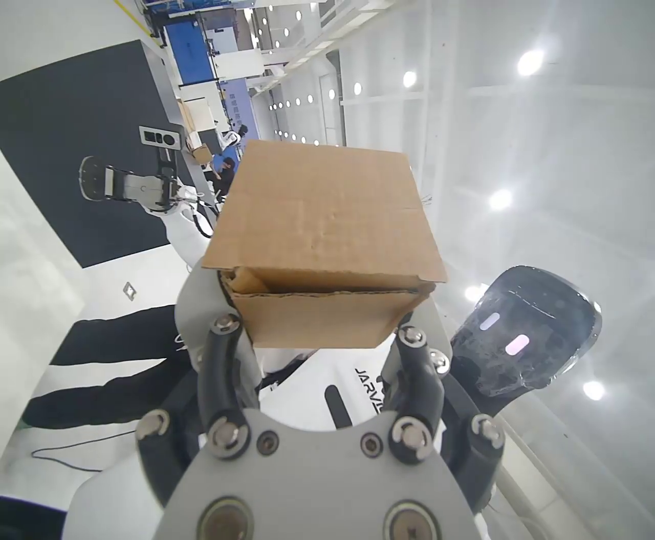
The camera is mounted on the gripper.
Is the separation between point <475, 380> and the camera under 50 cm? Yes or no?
Yes
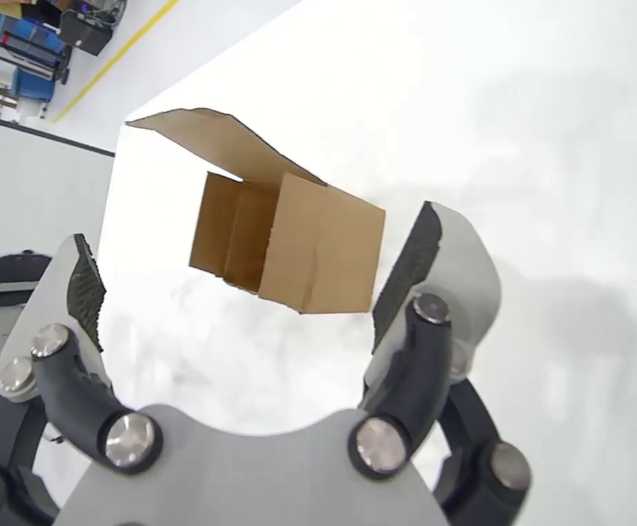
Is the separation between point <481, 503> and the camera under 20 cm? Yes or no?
Yes
